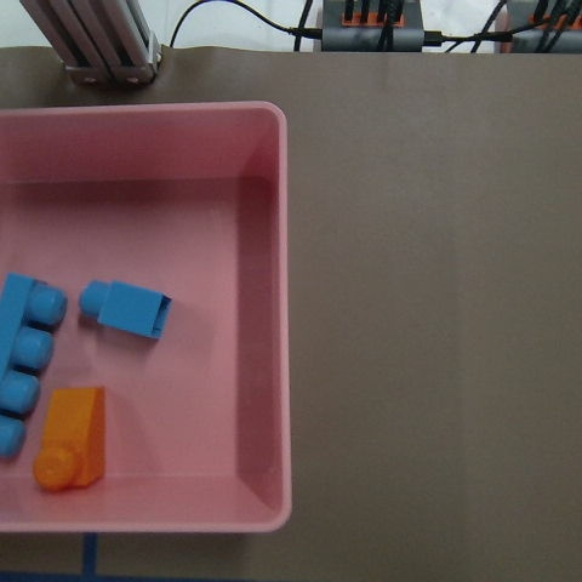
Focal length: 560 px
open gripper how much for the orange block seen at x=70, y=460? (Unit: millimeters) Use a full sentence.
The width of the orange block seen at x=70, y=460 is 40 mm.

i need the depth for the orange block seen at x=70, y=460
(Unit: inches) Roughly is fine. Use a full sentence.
Relative to the camera, the orange block seen at x=70, y=460 sits at a depth of 14 in.

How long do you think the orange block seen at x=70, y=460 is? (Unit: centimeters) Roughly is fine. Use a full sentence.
The actual length of the orange block seen at x=70, y=460 is close to 7 cm.

